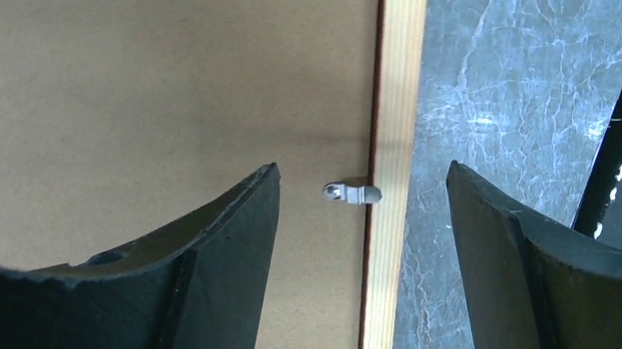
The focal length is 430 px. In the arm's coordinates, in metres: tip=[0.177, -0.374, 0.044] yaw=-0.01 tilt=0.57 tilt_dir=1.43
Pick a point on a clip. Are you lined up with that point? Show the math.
Clip: pixel (351, 193)
Going straight down, the gripper lands at: (360, 149)
Error right in the picture ≈ -0.004 m
Error up in the picture ≈ -0.018 m
Picture right, in the arm's axes = (cos(yaw), sin(yaw)) = (cos(-0.01), sin(-0.01)) = (1.000, -0.010)
Picture up, in the arm's axes = (-sin(yaw), cos(yaw)) = (0.010, 1.000)
Move = error right × picture right + error up × picture up = -0.004 × (1.000, -0.010) + (-0.018) × (0.010, 1.000) = (-0.004, -0.018) m
Target = tip + move = (0.177, -0.374) + (-0.004, -0.018) = (0.173, -0.392) m
Length of the move = √((-0.004)² + (-0.018)²) = 0.018 m
Lined up (within 0.02 m)? 0.018 < 0.02, so yes
